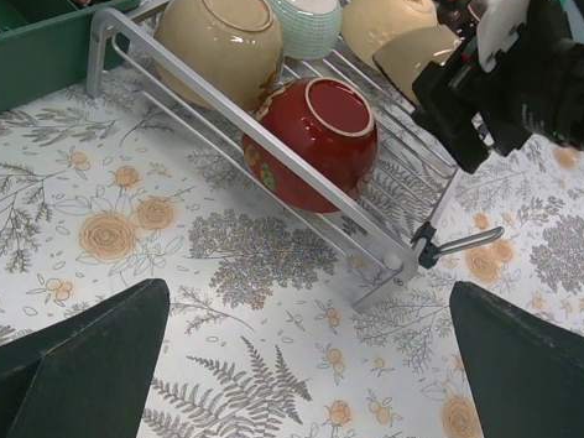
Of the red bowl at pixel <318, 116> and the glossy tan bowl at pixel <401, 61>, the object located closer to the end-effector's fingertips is the red bowl.
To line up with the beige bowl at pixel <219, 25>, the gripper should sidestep left.
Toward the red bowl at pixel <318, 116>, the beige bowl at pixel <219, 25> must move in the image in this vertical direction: down.
